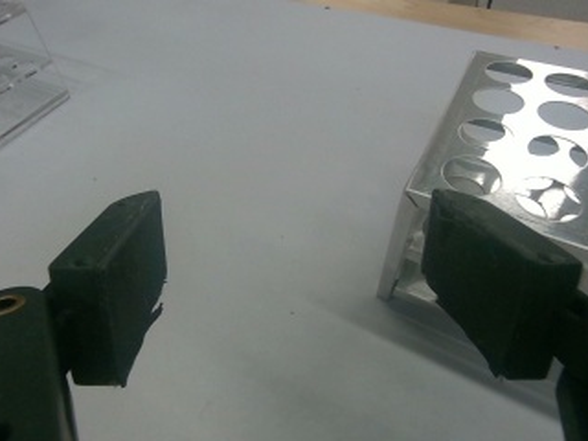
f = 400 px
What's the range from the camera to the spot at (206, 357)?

17.4 cm

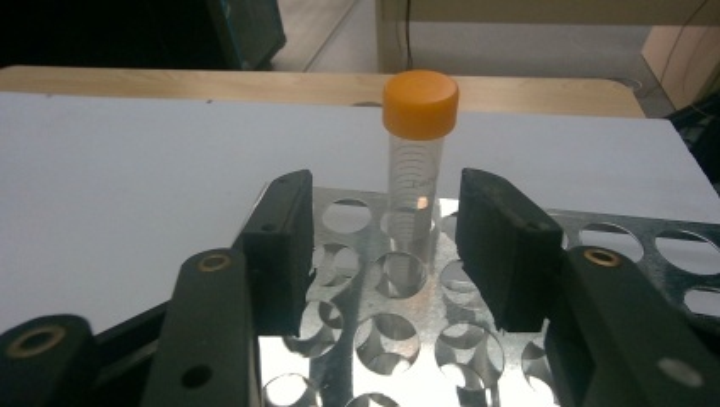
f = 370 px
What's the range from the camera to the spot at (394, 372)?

8.9 cm

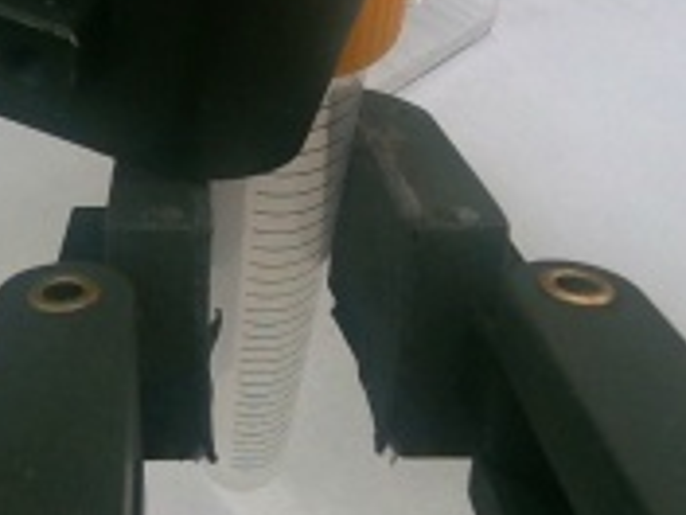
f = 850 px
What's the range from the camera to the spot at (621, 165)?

24.8 cm

